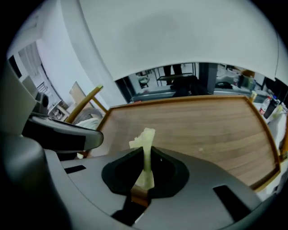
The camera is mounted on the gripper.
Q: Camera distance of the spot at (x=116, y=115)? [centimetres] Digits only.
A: 29.8
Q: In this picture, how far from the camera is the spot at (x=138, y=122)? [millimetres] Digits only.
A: 225
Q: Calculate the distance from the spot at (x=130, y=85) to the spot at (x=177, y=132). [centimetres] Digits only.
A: 91.8
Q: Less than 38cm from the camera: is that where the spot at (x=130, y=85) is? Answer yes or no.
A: No
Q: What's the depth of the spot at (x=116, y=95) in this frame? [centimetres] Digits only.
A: 70.4
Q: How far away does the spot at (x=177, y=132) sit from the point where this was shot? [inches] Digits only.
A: 6.3
